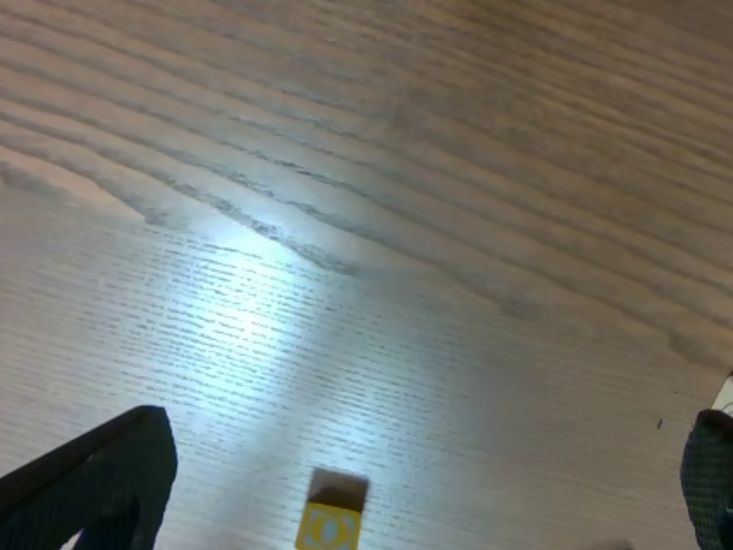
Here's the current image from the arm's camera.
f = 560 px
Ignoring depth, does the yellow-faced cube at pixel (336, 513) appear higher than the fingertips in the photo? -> No.
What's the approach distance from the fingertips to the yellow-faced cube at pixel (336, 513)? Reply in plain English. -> Only counting the approach direction, the yellow-faced cube at pixel (336, 513) is forward of the fingertip plane by 4.9 in.
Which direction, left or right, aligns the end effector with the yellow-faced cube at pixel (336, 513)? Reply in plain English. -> Relative to my fingers, the yellow-faced cube at pixel (336, 513) is on my left.
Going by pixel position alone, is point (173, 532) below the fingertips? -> Yes.
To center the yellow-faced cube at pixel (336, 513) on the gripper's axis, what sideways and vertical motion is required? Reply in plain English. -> To line the gripper up with the yellow-faced cube at pixel (336, 513) in its own frame, it should move 1.7 in left and 7.0 in down.
